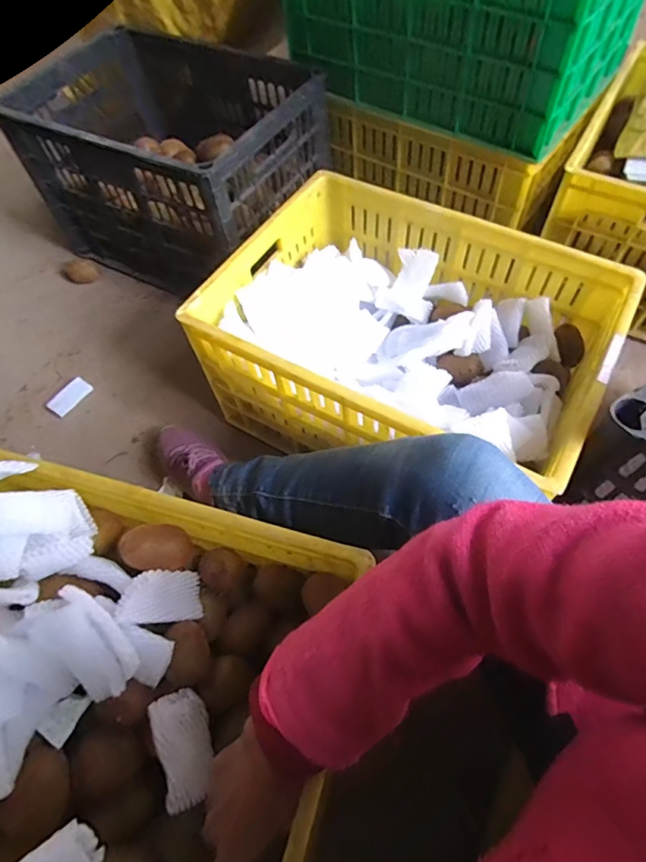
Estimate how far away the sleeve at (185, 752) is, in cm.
43.2
